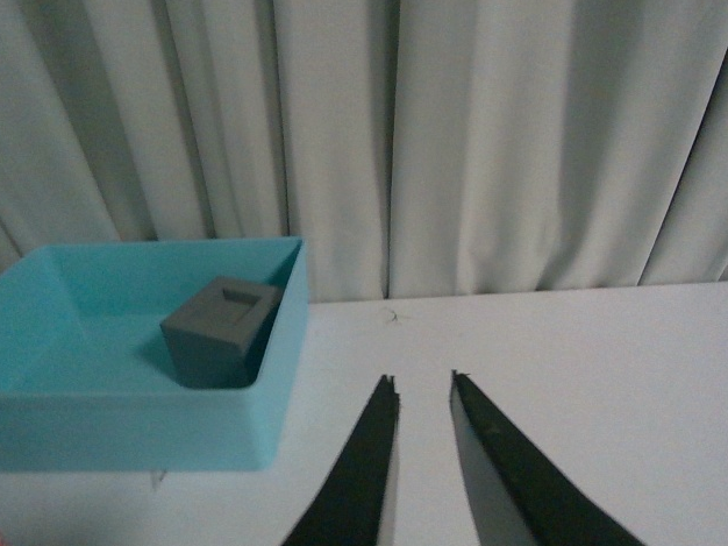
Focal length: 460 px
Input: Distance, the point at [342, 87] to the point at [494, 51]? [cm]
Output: The distance is about 14.5 cm.
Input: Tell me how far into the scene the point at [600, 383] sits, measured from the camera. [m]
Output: It's 0.460 m away.
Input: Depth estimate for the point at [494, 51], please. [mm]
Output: About 428 mm from the camera.
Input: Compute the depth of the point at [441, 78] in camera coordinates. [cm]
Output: Maybe 43.2 cm.
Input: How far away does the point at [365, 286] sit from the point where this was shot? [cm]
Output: Looks like 58.7 cm.
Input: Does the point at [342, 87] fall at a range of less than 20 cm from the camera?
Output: No
